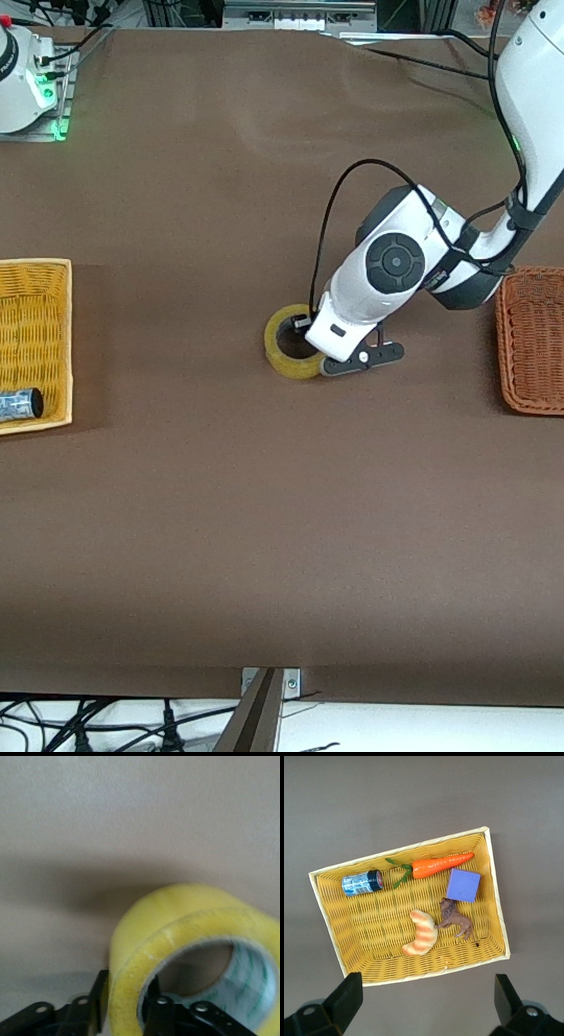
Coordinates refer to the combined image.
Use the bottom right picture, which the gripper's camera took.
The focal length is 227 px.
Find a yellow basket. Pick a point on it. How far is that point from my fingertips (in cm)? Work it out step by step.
Where the fingertips would meet: pixel (431, 979), depth ≈ 16.4 cm
Yellow basket: pixel (324, 905), depth ≈ 49.5 cm
Ahead = object depth - fingertip depth = 49.5 - 16.4 = 33.1 cm
Right of the fingertips ≈ -25.6 cm
Down from the fingertips ≈ -4.2 cm
Straight-line distance = √(ahead² + right² + down²) = √(33.1² + (-25.6)² + (-4.2)²) = 42.1 cm
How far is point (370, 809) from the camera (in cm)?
51.2
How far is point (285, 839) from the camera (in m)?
0.528
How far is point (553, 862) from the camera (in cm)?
52.4
